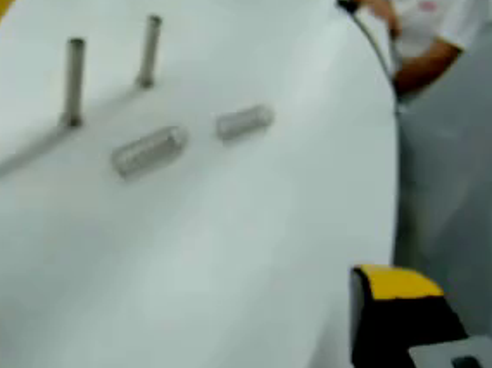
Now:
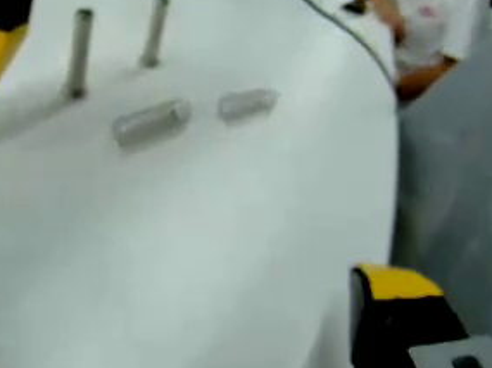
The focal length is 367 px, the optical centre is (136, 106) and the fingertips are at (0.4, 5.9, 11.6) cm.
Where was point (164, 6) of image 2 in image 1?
[157, 25]
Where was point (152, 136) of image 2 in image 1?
[151, 163]
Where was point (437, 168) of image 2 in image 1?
[440, 166]
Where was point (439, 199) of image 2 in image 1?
[442, 198]
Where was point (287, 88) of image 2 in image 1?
[284, 101]
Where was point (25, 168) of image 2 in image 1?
[25, 206]
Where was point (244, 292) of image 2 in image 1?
[245, 314]
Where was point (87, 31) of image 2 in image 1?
[79, 60]
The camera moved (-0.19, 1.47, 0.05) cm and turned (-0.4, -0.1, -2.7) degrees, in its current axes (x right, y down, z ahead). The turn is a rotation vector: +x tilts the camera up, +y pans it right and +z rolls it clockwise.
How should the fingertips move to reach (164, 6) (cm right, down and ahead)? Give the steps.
In image 1: (157, 25)
Lens distortion: too large to triangulate
Depth by eye ≈ 27.8 cm
Right of the camera ≈ 2.2 cm
Down from the camera ≈ -7.8 cm
Offset = (right, down, depth) − fingertips = (2.2, -7.8, 27.8) − (0.4, 5.9, 11.6) = (1.8, -13.7, 16.2) cm
If I closed now, would that point be between the fingertips? no
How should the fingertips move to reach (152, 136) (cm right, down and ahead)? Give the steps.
In image 1: (151, 163)
Lens distortion: small
Without the rotation = (151, 163) rotated by (0.4, 0.1, 2.7) degrees = (149, 161)
Disparity in y = 161 − 136 = 25 px
Pixels from centre = 161 − 106 = 55 px
Depth = (focal length × move down − pixels from centre × move ahead) ÷ disparity = (367 × 1.47 − 55 × 0.05) ÷ 25 = (539.49 − 2.75) ÷ 25 = 536.74 ÷ 25 = 21.5 cm
Right of the camera = (x − centre x) × depth ÷ focal length = (152 − 136) × 21.5 ÷ 367 = 0.9 cm
Down from the camera = (y − centre y) × depth ÷ focal length = (136 − 106) × 21.5 ÷ 367 = 1.8 cm
Offset = (right, down, depth) − fingertips = (0.9, 1.8, 21.5) − (0.4, 5.9, 11.6) = (0.5, -4.1, 9.9) cm
If I closed now, would that point be between the fingertips? no
